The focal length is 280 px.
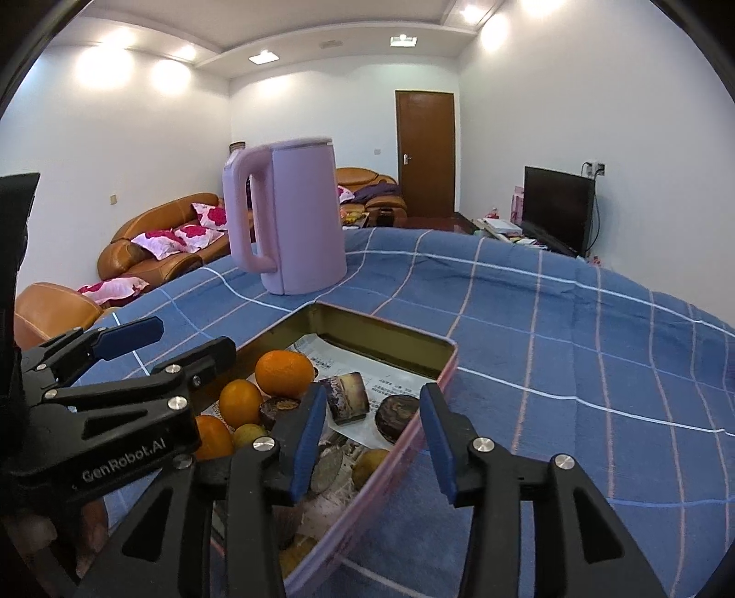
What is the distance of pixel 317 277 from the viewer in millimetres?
391

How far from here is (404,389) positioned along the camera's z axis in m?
0.223

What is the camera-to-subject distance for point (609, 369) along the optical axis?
21.5cm

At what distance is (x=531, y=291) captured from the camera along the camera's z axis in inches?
12.27

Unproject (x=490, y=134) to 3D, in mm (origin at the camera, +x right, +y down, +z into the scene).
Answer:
(1321, -2005, 2421)

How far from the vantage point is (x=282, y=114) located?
129.19 inches

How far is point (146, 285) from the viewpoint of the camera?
1.278 m

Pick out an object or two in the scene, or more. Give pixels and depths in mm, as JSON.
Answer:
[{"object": "pink-sided metal tin", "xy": [391, 329], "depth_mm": 233}, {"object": "tall pink kettle", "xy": [290, 216], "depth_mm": 336}]

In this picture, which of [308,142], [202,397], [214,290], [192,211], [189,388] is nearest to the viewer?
[189,388]

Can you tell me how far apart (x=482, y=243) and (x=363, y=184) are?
3.535 meters

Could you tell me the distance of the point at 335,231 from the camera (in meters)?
0.388

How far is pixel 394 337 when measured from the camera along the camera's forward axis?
236mm

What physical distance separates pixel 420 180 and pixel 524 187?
96.77 inches

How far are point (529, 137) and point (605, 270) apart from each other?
221.6cm

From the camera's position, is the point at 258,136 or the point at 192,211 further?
the point at 258,136

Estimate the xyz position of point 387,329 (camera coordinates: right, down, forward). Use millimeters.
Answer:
(14, 10, 236)

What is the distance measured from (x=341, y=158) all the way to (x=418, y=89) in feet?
5.297

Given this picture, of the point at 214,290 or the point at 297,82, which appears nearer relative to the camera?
the point at 214,290
